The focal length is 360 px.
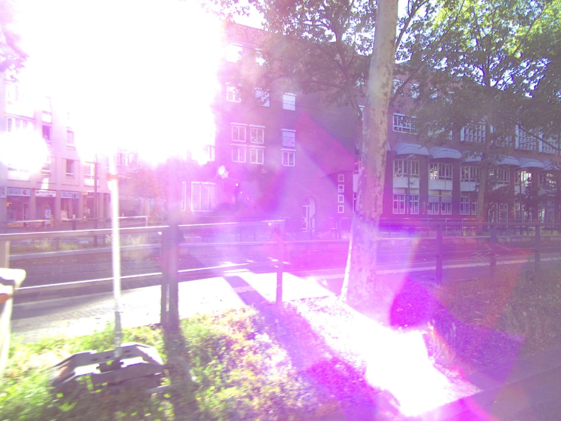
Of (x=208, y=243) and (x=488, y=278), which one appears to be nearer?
(x=488, y=278)

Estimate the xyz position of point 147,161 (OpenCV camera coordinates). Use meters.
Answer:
(-17.74, -6.30, 47.45)

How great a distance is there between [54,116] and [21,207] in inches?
346

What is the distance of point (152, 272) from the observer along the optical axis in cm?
847

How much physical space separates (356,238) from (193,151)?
30.3 m

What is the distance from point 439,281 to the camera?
20.7 ft

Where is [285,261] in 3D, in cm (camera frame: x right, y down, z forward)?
(14, 144, 1067)

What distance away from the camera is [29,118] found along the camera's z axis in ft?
102

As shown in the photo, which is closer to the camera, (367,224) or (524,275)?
(367,224)

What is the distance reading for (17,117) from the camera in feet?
98.6

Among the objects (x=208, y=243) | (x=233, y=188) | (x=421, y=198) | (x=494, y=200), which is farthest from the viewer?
(x=494, y=200)

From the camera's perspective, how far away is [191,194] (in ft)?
97.1

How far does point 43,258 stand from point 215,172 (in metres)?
20.8

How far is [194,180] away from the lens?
1163 inches

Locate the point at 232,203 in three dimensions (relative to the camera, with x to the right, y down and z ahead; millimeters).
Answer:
(-4175, -612, 31247)

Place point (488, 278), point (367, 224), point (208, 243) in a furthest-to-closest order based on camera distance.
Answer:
point (208, 243), point (488, 278), point (367, 224)

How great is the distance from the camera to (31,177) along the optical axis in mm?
31303

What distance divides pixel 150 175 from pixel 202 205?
20.6m

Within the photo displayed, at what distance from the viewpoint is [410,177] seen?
133ft

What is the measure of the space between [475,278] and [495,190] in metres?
42.4

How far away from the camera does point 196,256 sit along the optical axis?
1178 cm

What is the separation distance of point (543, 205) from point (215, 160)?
50.2 metres

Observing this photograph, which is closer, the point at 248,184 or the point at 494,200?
the point at 248,184
